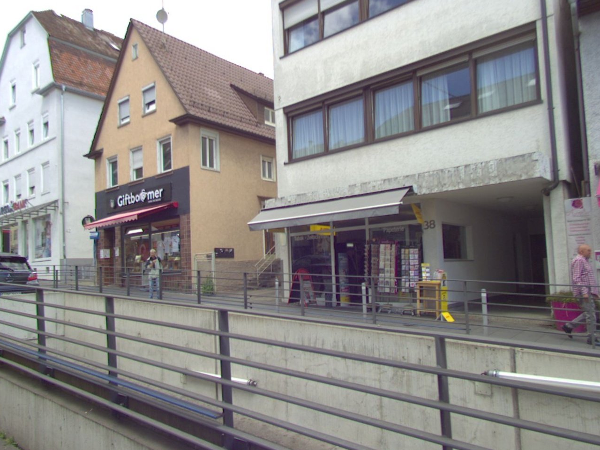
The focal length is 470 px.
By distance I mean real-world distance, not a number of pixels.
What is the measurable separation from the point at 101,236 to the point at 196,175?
7029 mm

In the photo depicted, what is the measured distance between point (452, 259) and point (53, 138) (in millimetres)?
22158

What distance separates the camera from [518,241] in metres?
18.2

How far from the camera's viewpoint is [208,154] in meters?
19.0

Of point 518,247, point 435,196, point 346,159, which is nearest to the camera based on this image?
point 435,196

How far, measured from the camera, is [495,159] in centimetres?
1119

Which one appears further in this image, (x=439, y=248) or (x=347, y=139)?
(x=347, y=139)

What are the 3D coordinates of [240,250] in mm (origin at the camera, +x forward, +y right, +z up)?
(19741, -2549, -1056)

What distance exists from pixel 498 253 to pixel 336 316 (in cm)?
686

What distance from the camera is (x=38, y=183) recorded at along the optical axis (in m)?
26.2

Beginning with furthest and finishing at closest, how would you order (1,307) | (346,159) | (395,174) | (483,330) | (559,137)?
(346,159) → (395,174) → (559,137) → (483,330) → (1,307)

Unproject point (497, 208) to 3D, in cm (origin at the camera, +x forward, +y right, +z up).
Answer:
(1505, 605, 48)

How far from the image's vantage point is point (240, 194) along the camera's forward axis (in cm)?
2005

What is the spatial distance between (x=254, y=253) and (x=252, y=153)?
14.3 feet

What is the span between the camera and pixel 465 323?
418 inches

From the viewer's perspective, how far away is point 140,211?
1918 centimetres

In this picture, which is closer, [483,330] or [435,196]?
[483,330]

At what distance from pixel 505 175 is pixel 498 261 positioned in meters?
6.22

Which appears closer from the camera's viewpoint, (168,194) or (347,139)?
(347,139)

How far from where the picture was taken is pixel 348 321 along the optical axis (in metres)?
11.0

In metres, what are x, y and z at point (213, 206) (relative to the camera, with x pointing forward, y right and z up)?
(18.78, -3.50, 0.75)

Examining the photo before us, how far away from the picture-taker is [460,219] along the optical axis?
13233 mm

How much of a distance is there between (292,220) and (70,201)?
1772 centimetres
